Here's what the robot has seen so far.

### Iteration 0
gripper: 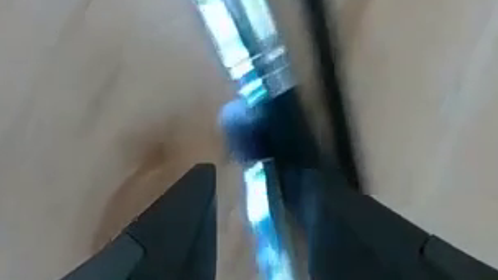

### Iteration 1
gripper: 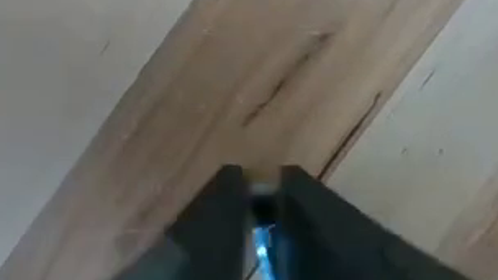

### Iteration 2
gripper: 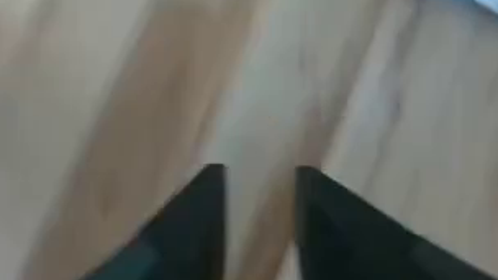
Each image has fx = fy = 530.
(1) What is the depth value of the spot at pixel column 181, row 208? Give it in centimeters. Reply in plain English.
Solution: Depth: 8.3 cm.
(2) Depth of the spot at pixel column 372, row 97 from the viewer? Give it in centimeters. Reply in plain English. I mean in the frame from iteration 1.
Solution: 8.9 cm from the camera.
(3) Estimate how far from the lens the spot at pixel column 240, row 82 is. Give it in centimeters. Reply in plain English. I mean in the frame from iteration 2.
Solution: 19.3 cm or so.
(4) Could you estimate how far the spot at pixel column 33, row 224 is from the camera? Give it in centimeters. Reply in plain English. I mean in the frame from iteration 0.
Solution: About 9.6 cm.
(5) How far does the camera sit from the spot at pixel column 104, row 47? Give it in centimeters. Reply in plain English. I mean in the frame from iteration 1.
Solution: It's roughly 8.4 cm from the lens.
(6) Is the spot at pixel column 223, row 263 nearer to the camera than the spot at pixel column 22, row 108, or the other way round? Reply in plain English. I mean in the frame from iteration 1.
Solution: It looks like the spot at pixel column 223, row 263 is nearer.
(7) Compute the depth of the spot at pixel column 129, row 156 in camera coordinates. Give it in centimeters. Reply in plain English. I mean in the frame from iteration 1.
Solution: About 8.9 cm from the camera.
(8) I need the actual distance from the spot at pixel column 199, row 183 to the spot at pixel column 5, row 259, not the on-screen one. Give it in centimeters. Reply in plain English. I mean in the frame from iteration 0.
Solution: The distance is about 3.8 cm.
